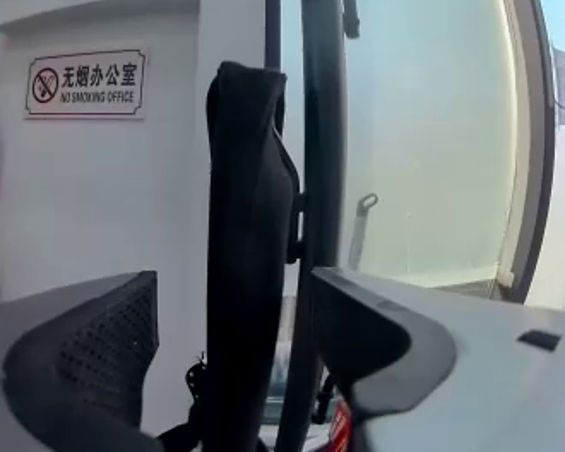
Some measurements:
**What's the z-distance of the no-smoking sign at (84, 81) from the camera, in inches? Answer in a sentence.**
In camera coordinates, the no-smoking sign at (84, 81) has a depth of 12 in.

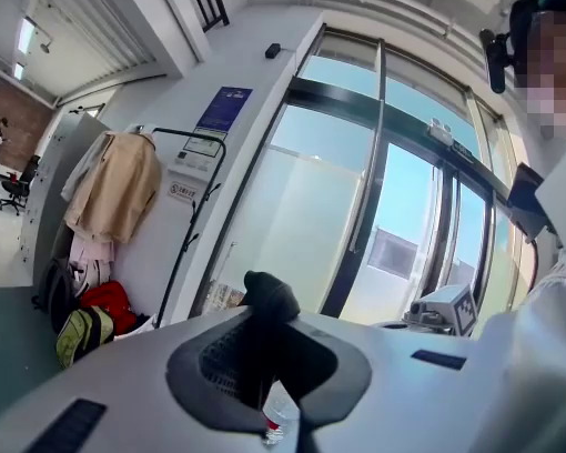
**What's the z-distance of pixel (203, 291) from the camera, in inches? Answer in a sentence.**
In camera coordinates, pixel (203, 291) has a depth of 47 in.

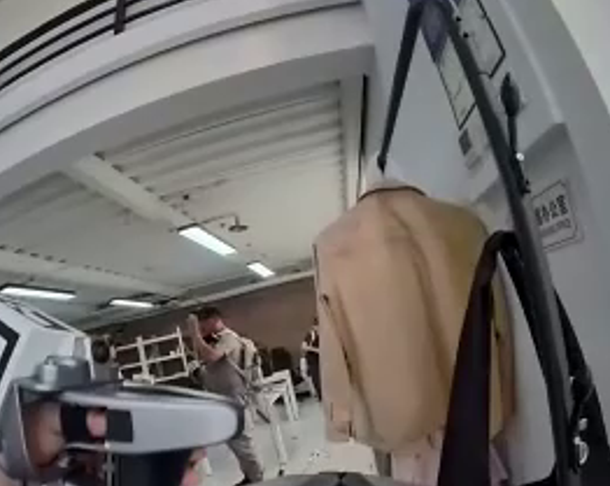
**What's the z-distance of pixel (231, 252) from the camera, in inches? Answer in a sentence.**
In camera coordinates, pixel (231, 252) has a depth of 187 in.

